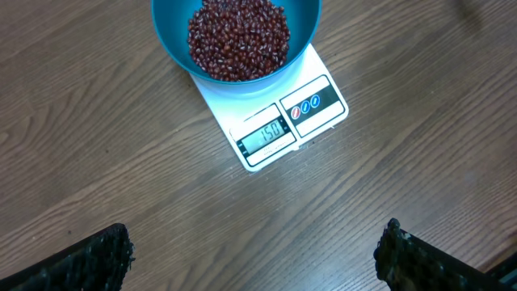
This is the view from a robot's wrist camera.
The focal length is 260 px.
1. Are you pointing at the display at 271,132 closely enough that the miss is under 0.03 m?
No.
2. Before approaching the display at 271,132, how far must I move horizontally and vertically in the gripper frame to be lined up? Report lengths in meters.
0.016 to the right and 0.058 down
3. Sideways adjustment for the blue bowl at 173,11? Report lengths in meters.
0.095 to the left
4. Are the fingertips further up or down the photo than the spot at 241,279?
Up.
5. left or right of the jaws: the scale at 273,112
right
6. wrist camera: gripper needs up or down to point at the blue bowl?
up
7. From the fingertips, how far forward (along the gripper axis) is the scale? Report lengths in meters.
0.245
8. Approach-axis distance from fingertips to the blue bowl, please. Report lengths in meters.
0.254
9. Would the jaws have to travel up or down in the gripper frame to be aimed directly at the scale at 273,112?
down
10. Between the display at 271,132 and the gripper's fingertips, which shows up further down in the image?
The gripper's fingertips.
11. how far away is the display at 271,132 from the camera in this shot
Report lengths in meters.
0.332
